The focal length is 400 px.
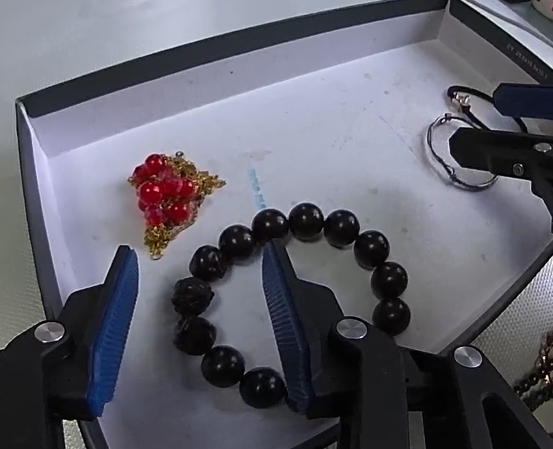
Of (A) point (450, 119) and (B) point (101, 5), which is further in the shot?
(B) point (101, 5)

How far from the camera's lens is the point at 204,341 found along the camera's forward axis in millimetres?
128

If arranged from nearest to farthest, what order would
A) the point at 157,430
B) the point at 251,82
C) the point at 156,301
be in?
the point at 157,430, the point at 156,301, the point at 251,82

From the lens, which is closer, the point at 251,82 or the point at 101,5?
the point at 251,82

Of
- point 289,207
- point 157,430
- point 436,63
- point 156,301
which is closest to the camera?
point 157,430

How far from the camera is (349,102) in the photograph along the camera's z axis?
0.22 m

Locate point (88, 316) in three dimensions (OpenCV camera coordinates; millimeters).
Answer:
(-43, 23, 85)

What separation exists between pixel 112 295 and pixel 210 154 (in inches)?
4.18

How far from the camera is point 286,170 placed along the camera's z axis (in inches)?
7.29

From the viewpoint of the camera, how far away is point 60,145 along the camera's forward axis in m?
0.17

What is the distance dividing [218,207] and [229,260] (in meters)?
0.03

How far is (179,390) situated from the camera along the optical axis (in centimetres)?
12.9

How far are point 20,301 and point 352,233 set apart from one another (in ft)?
0.45

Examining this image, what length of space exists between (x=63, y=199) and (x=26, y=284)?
0.04 metres

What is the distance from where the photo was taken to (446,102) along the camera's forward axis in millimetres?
226

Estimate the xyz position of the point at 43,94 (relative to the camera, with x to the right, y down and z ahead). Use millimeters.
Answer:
(-102, -55, 147)

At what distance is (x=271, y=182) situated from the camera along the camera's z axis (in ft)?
0.59

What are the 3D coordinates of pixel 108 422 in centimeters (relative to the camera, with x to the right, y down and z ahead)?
(-5.3, 7.1, 11.7)

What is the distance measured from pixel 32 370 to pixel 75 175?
130 mm

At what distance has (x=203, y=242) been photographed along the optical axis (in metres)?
0.16

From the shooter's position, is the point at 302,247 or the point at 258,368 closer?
the point at 258,368

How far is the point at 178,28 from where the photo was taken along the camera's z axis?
24.9 centimetres

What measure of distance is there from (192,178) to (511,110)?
0.578 feet
